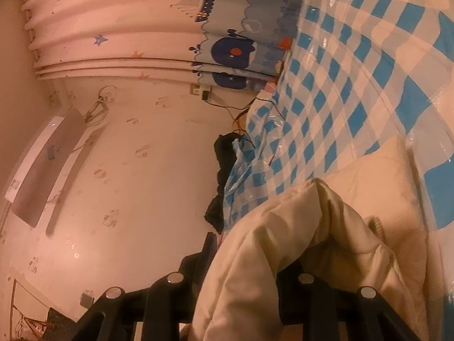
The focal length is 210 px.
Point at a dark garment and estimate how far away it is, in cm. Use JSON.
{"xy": [226, 157], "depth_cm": 101.5}
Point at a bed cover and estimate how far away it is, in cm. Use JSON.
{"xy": [381, 53], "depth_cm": 22.3}
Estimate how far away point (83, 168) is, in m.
1.186
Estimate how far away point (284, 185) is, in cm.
73.0
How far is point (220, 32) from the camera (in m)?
0.803
